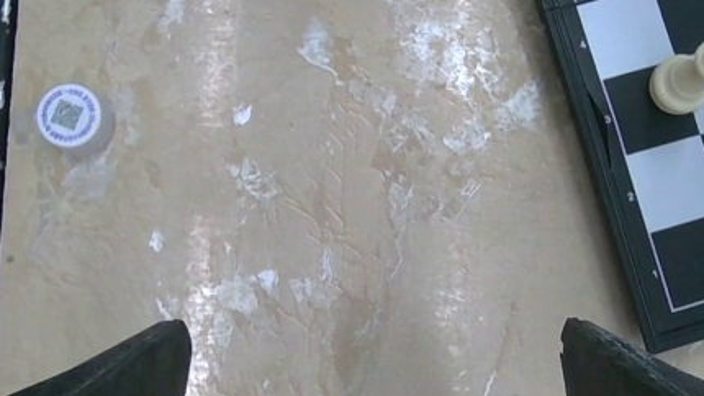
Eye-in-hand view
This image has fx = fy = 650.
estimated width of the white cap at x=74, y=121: 3.2 cm
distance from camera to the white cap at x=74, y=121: 28.4 cm
